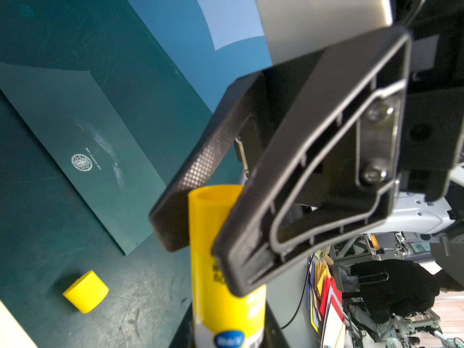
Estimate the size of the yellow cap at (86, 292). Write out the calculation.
Real span ≈ 2.8 cm
Opposite edges: (75, 280), (98, 304)
Apparent span = √((98 − 75)² + (304 − 280)²) = 33 px
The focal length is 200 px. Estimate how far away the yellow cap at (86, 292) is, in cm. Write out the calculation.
Distance from the camera = focal length × real span / apparent span = 200 × 2.8 / 33 = 17.0 cm
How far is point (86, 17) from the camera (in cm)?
29.5
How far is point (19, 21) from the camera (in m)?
0.221
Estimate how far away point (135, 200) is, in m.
0.254
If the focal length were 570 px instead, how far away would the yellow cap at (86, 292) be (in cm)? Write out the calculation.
Distance from the camera = focal length × real span / apparent span = 570 × 2.8 / 33 = 48.4 cm
